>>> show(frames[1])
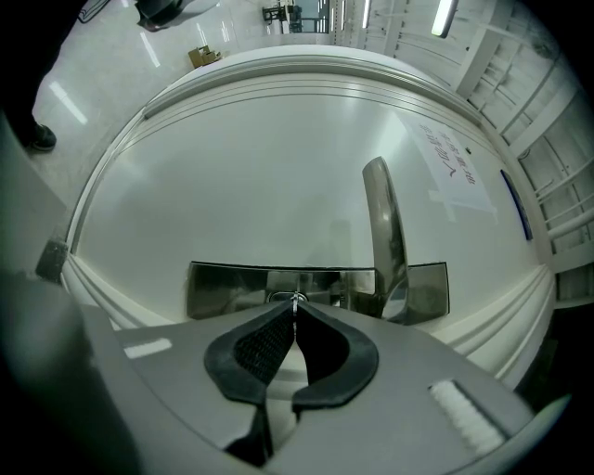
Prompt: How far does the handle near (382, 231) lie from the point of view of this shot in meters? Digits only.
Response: 0.097

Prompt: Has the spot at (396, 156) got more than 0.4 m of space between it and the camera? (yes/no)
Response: no

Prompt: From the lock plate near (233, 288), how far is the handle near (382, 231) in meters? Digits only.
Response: 0.151

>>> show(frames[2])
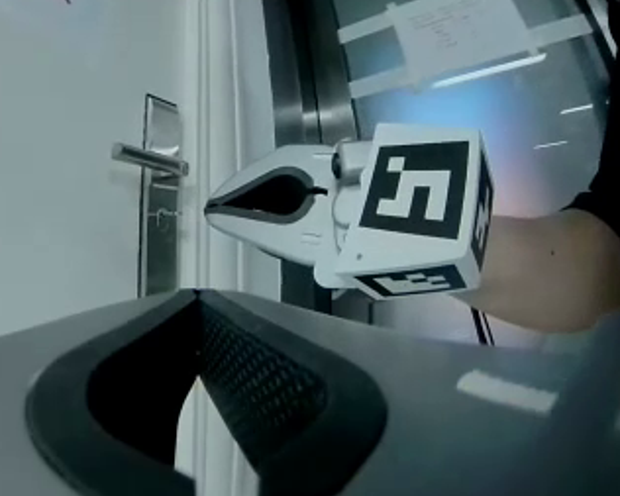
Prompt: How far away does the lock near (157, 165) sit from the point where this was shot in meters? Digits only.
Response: 0.359

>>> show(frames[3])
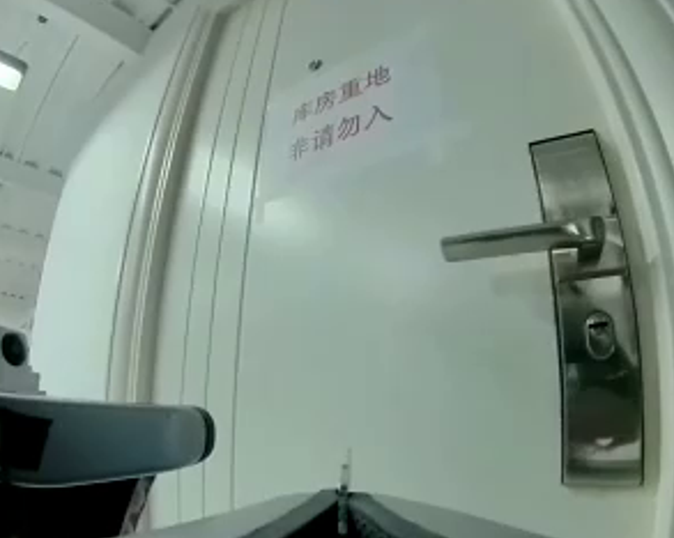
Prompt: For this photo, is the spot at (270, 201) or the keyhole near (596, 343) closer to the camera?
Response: keyhole near (596, 343)

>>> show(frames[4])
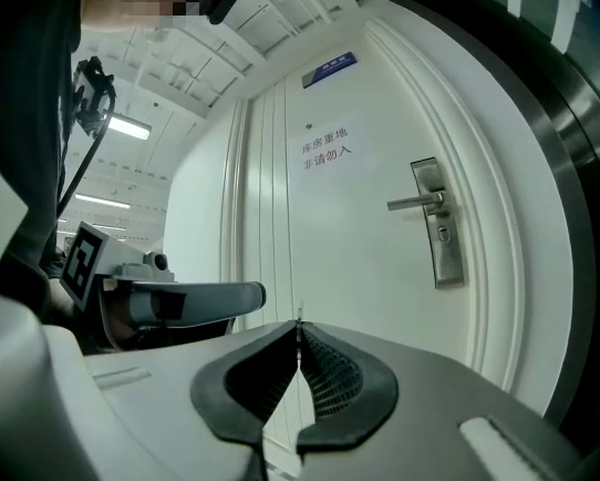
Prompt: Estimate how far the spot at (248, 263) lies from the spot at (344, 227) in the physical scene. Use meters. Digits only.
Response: 0.462

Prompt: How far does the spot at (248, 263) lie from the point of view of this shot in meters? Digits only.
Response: 0.737

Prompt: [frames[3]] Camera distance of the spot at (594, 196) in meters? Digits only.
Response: 0.285

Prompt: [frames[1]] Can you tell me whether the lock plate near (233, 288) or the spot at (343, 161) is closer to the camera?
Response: lock plate near (233, 288)

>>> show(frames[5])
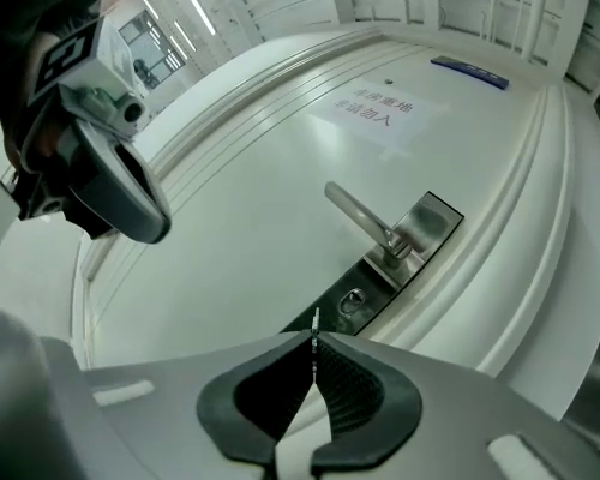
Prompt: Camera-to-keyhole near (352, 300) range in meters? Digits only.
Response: 0.220

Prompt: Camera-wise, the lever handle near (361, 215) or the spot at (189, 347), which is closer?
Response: lever handle near (361, 215)

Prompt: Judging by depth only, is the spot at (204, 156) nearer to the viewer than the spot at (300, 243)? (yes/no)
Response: no

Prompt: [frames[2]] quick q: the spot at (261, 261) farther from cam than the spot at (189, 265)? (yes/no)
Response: yes

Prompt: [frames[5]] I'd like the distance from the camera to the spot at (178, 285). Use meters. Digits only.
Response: 0.353

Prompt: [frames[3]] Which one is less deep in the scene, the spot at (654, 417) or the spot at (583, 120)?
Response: spot at (654, 417)

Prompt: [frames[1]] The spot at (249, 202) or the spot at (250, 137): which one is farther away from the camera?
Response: spot at (250, 137)

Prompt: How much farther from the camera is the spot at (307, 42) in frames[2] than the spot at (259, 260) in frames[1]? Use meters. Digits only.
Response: 0.636

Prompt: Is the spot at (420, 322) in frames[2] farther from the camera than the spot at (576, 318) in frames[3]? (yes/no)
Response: yes

